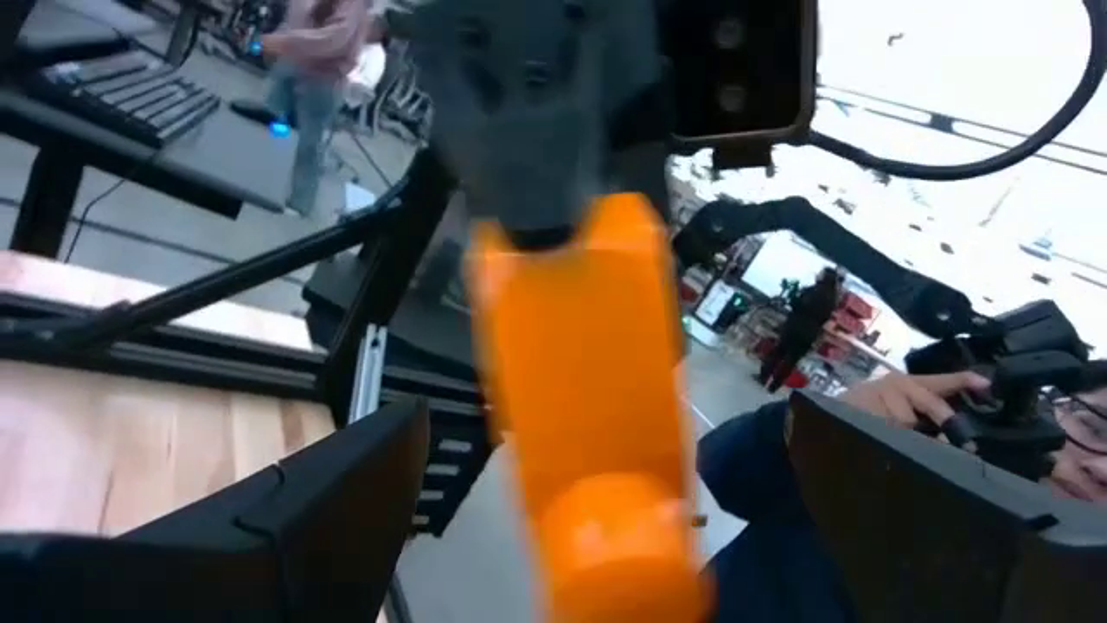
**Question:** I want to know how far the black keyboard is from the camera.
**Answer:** roughly 34.6 inches

